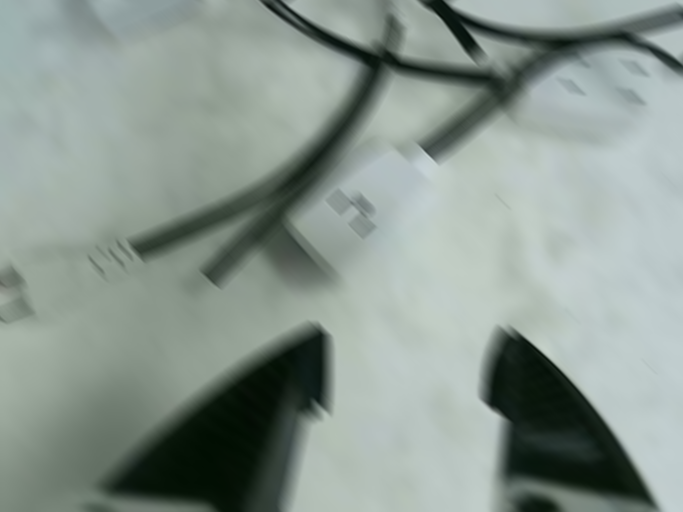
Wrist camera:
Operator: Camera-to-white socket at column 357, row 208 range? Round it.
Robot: 19 centimeters
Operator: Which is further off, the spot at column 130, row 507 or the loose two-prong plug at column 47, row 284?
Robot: the loose two-prong plug at column 47, row 284
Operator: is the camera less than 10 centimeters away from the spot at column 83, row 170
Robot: no
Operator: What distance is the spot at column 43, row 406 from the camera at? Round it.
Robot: 20 centimeters
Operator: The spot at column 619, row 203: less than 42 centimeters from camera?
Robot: yes
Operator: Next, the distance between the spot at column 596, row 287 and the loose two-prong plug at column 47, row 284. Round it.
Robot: 20 centimeters
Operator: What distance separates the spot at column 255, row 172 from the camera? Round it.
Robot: 21 centimeters
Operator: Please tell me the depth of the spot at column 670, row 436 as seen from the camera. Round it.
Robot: 19 centimeters
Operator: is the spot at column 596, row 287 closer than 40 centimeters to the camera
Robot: yes
